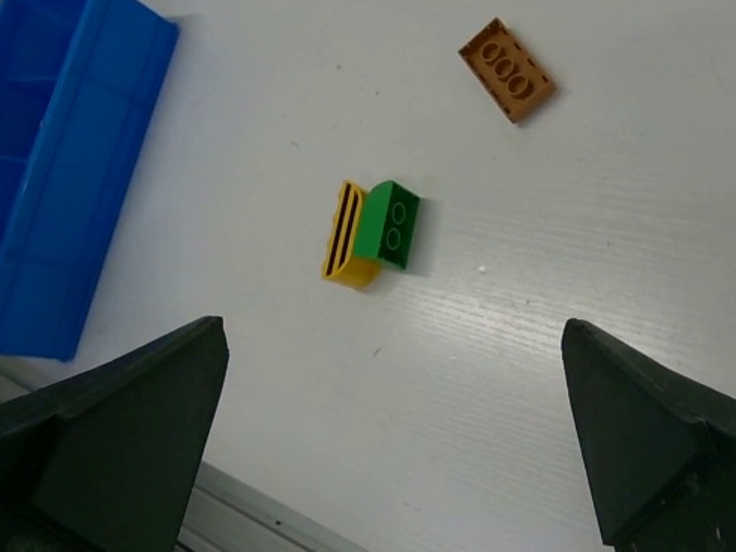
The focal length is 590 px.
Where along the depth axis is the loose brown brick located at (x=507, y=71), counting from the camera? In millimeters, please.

341 mm.

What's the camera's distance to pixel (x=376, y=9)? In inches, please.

16.7 in.

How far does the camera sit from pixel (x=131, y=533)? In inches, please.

4.2 in.

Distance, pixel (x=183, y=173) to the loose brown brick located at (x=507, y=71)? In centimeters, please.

30.2 cm.

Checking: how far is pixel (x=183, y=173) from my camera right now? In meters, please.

0.519 m.

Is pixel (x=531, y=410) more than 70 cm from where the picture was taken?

No.

